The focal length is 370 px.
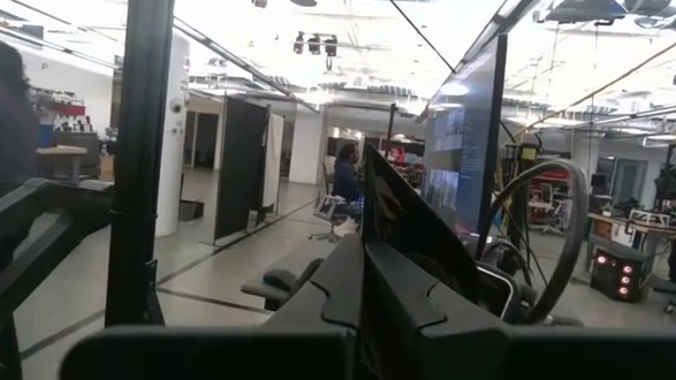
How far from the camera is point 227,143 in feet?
13.736

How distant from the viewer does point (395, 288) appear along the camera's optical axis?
0.239ft

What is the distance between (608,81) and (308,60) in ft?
12.276

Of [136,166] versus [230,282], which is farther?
[230,282]

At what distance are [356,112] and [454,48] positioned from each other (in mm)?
1493

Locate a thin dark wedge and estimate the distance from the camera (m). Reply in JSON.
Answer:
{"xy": [401, 226], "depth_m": 0.117}

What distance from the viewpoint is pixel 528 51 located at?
4319 millimetres

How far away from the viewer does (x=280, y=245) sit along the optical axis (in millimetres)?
4426

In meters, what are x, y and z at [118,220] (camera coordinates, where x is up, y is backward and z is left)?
(-0.032, -0.381, 0.229)

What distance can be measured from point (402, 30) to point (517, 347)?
473.4 cm

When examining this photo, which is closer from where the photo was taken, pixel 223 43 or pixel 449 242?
pixel 449 242

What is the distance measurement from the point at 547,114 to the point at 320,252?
182.58 inches

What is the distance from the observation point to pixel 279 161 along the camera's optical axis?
5.057 meters

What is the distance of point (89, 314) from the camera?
2.393 meters

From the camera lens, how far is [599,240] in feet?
15.898

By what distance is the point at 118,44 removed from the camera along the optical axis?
451.0 cm

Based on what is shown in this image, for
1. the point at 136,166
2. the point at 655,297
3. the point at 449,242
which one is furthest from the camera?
the point at 655,297

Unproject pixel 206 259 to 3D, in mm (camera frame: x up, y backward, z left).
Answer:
(-702, -3733, 1324)
